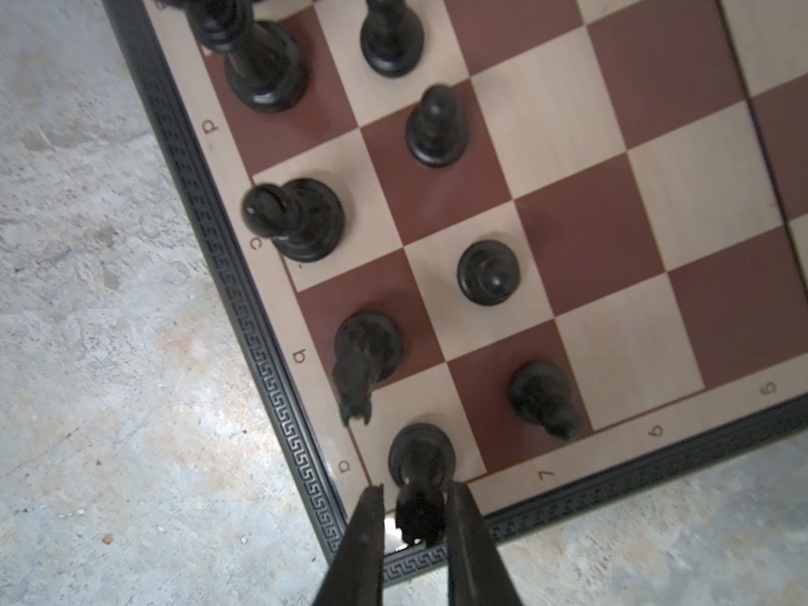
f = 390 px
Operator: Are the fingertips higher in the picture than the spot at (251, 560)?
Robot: Yes.
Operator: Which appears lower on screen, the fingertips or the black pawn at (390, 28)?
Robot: The fingertips.
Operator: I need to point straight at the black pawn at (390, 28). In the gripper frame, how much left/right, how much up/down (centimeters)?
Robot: Left 0.4 cm, up 9.6 cm.
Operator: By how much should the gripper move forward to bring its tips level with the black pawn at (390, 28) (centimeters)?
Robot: Approx. 4.0 cm.
